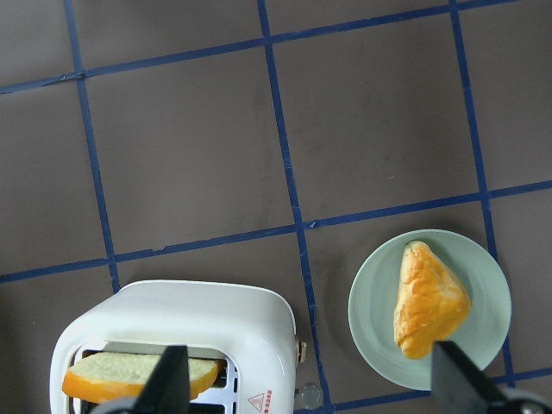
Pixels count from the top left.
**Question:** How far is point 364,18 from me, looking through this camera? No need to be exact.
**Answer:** 50 cm

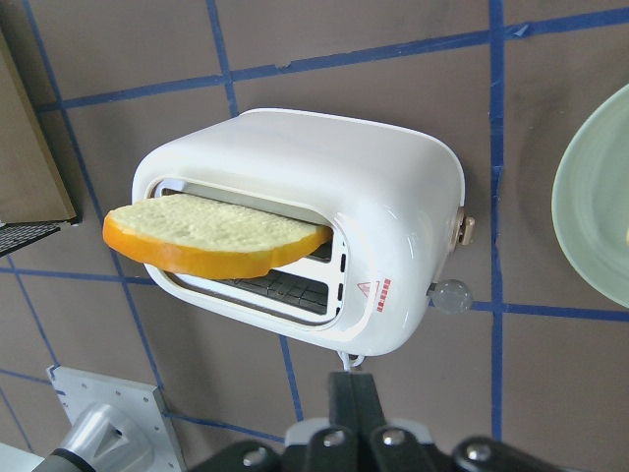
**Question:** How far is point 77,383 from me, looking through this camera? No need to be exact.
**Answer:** 78 cm

